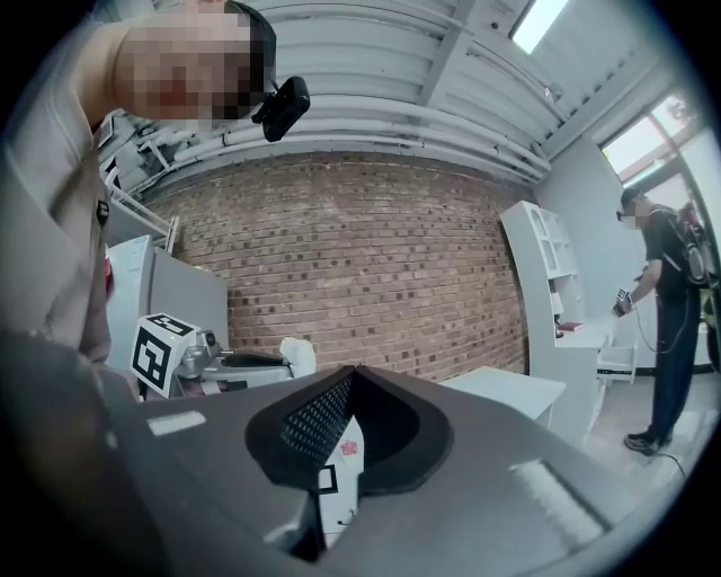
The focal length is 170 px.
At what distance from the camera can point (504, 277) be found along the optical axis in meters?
1.126

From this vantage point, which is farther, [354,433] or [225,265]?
[225,265]

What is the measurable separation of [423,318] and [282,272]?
0.874m

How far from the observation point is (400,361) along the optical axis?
91.4 cm

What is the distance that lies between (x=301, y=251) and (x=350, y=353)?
25.38 inches

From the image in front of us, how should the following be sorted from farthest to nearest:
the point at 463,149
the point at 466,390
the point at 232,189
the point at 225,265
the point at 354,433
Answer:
the point at 463,149 → the point at 232,189 → the point at 225,265 → the point at 466,390 → the point at 354,433

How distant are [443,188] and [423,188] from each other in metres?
0.205

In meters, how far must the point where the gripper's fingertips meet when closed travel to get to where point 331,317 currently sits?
0.831

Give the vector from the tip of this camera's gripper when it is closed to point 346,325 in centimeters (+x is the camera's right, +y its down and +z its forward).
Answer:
(-5.4, 16.6, 81.2)

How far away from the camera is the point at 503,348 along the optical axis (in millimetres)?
1010

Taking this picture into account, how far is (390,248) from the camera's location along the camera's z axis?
1.039 metres

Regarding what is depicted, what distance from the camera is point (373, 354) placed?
905 mm

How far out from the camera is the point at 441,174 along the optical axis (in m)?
1.248

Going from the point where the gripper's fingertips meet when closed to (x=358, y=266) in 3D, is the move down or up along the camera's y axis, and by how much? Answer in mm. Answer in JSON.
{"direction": "up", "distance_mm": 163}

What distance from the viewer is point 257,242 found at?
0.942m

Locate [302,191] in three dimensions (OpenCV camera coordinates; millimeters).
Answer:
(-375, -644, 1046)

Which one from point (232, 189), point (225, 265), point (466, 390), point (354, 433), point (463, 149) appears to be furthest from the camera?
point (463, 149)

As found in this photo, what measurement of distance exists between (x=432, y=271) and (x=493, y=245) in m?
0.704

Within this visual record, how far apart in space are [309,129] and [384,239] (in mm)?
946

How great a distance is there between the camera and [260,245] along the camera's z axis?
3.094 feet

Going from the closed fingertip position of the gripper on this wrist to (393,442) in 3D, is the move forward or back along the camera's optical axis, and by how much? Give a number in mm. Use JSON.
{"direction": "back", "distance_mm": 46}

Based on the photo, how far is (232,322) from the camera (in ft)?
2.754

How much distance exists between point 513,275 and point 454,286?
26.95 inches

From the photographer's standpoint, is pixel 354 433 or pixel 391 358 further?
pixel 391 358

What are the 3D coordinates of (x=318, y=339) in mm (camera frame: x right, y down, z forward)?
(-213, 295, 885)

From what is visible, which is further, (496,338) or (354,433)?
(496,338)

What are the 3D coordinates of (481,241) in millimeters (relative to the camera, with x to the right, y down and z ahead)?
(986, -346, 1157)
